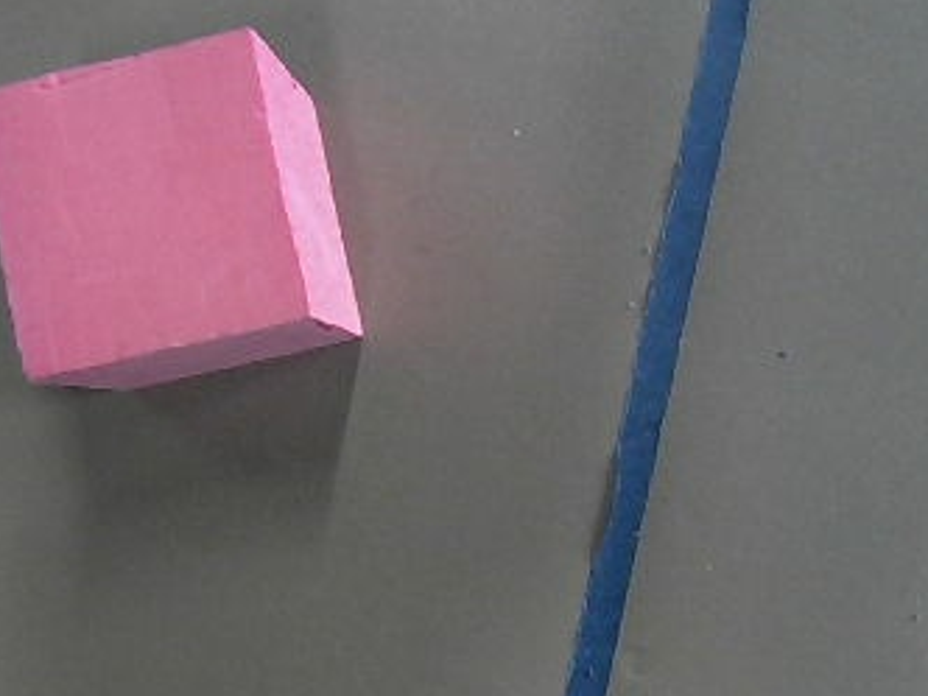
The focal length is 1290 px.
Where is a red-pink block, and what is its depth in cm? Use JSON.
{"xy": [157, 180], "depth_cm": 26.4}
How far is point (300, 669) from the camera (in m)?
0.33
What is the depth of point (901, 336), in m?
0.32
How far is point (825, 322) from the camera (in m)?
0.32
